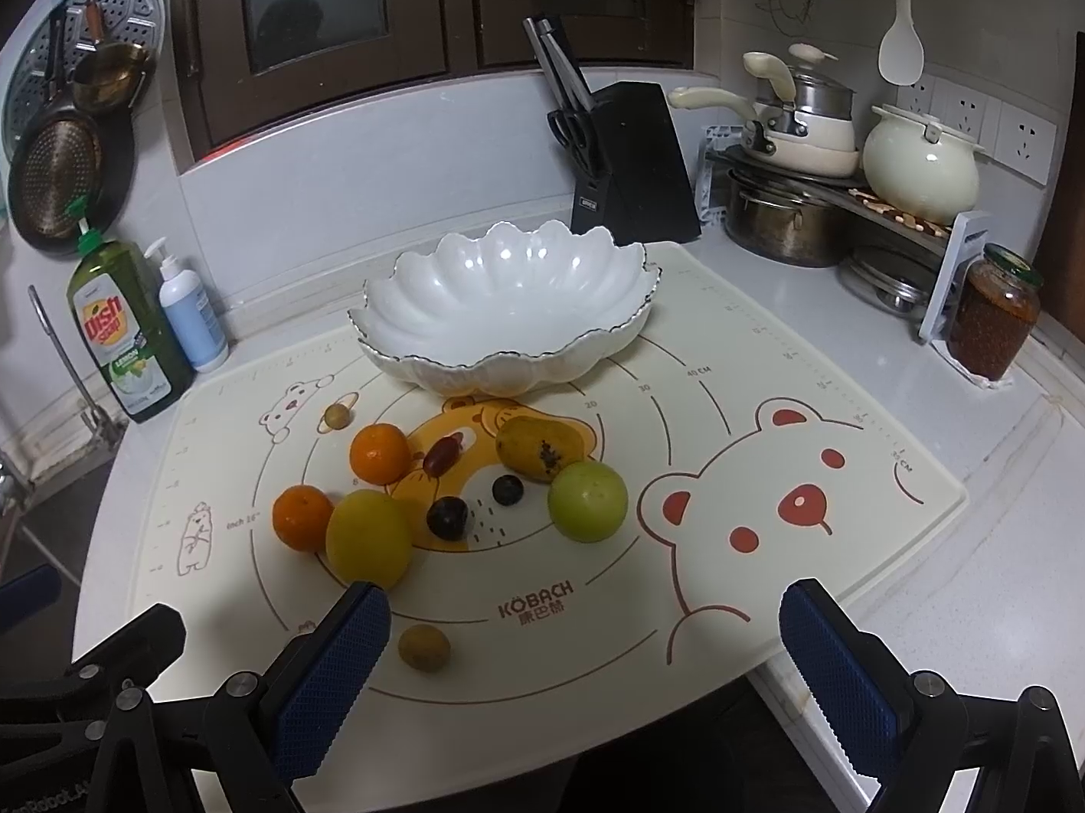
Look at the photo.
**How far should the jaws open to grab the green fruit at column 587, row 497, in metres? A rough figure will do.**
Probably around 0.05 m.

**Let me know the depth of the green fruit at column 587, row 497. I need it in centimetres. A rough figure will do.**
I'd say 27 cm.

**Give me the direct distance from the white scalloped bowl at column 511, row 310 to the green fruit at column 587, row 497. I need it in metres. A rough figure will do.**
Approximately 0.29 m.

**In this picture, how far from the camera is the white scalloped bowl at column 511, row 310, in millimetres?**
It's roughly 487 mm from the lens.

